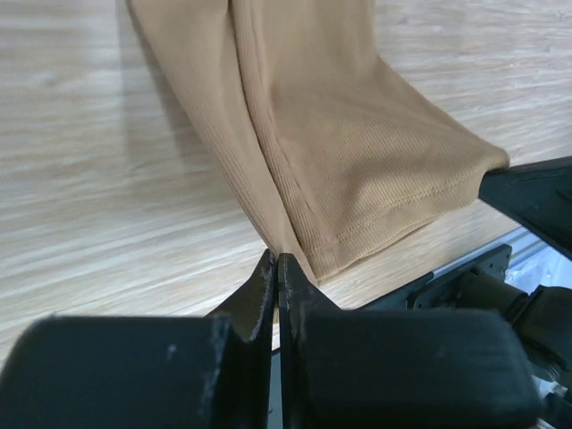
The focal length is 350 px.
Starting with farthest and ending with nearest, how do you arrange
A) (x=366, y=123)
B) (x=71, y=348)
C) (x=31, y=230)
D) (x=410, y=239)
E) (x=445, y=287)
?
1. (x=445, y=287)
2. (x=410, y=239)
3. (x=366, y=123)
4. (x=31, y=230)
5. (x=71, y=348)

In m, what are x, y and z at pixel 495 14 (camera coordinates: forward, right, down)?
(0.308, 0.185, -0.179)

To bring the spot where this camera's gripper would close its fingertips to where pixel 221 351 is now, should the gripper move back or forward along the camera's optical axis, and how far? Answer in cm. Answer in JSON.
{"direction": "back", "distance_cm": 11.3}

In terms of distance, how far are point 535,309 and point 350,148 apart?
28.3cm

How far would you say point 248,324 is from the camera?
0.075 meters

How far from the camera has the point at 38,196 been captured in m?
0.167

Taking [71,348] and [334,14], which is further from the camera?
[334,14]

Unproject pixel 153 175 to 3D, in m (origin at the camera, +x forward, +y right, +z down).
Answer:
(0.193, -0.074, -0.023)

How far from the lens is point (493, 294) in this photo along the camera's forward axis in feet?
1.249

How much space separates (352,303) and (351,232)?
166 millimetres

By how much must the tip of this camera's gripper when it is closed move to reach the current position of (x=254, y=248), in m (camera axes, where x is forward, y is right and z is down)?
(0.098, -0.020, 0.005)

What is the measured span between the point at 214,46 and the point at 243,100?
0.032m

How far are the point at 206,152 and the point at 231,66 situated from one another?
5.0 cm

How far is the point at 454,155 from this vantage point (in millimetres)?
185

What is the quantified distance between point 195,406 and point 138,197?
182mm

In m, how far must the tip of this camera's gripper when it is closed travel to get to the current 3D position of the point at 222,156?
0.055

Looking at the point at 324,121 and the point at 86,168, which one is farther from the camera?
the point at 324,121

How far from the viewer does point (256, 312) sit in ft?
0.275

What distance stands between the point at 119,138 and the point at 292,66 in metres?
0.111

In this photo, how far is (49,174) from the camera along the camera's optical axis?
0.167 metres

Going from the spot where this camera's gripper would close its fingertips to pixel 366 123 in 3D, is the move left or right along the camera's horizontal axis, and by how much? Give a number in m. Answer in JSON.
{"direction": "right", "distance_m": 0.051}

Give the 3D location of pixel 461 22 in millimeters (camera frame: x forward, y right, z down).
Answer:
(288, 145, -161)

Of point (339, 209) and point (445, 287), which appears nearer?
point (339, 209)

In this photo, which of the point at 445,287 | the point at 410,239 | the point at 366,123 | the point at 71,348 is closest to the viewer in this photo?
the point at 71,348

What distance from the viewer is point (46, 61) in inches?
6.02

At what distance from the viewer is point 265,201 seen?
0.512ft

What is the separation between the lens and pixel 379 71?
0.240 m
